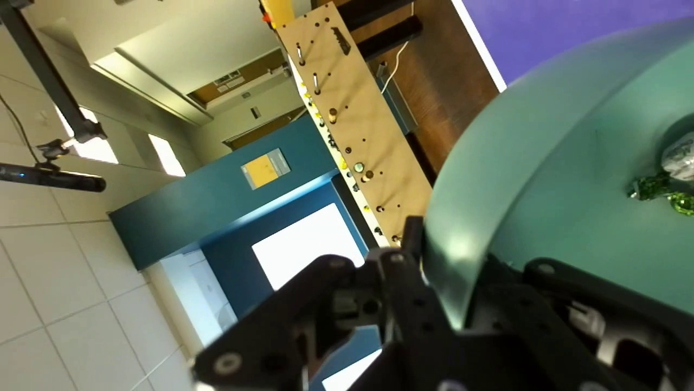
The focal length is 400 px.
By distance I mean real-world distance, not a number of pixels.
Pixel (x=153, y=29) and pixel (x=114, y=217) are 177.7 cm apart.
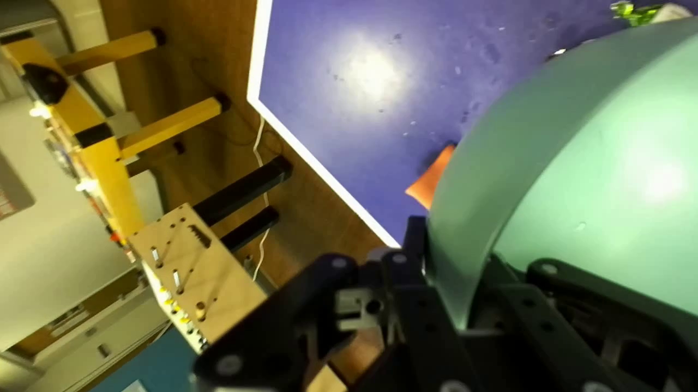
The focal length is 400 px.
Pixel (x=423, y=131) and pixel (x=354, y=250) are 202.2 cm apart.
